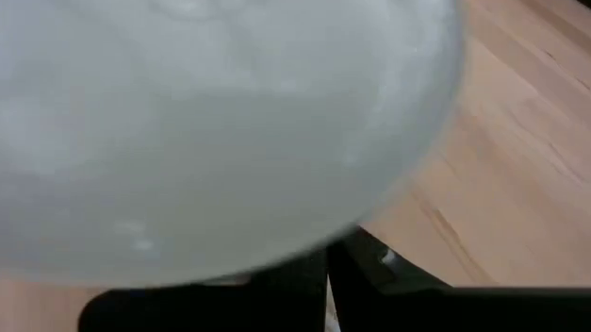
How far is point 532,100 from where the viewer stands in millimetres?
287

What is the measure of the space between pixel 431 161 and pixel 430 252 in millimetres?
75

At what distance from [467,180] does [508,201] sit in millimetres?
32

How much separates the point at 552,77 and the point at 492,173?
15.5cm

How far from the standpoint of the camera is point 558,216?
22.6 cm

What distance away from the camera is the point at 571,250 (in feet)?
0.698

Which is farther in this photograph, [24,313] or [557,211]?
[557,211]

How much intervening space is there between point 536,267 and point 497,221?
3.7 centimetres

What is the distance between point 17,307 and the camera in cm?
17.2

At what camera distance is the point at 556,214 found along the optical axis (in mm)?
226

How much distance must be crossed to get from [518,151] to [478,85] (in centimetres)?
7.6

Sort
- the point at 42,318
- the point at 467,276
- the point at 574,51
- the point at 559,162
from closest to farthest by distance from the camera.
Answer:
the point at 42,318, the point at 467,276, the point at 559,162, the point at 574,51

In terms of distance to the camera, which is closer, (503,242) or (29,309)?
(29,309)

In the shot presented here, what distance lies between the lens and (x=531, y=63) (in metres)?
0.315

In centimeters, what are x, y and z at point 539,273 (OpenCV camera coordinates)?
(16.5, 7.3, 20.3)

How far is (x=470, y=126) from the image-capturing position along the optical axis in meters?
0.264

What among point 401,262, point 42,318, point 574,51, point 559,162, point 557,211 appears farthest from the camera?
point 574,51

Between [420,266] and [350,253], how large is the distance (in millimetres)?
152

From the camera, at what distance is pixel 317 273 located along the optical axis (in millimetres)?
65

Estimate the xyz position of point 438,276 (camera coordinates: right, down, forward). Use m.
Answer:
(0.093, 0.072, 0.197)

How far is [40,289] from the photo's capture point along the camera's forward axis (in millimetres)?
177

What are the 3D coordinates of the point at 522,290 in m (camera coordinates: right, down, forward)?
(0.026, 0.015, 0.035)

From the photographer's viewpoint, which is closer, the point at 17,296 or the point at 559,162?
the point at 17,296
